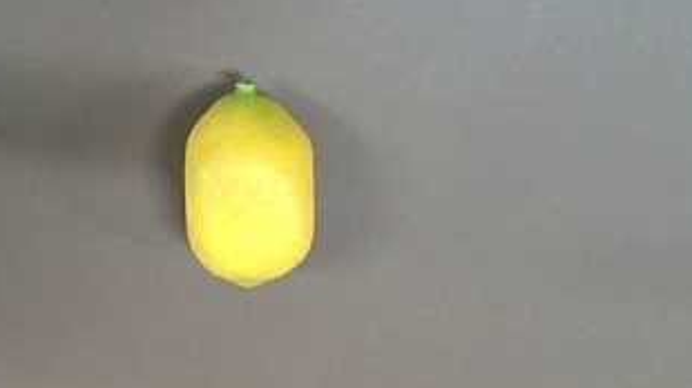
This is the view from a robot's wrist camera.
Longest side of the lemon — how long? Tell me briefly.
Around 9.0 centimeters, longest side.
Find the depth of the lemon. Tell me briefly.
It's about 35.6 centimeters away.
I'm curious how wide the lemon is. Tell me briefly.
Close to 5.4 centimeters.
